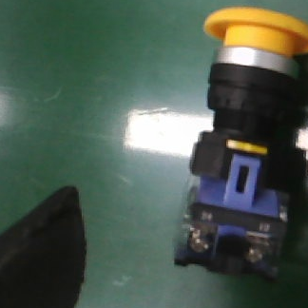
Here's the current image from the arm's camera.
Prompt: teleop check: sideways distance from claw to the button at (250, 148)? Report lengths in cm. Answer in JSON. Positive means left.
Response: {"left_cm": -0.5}

Prompt: Find the depth of the button at (250, 148). Report lengths in cm. Answer in JSON.
Response: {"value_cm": 14.1}

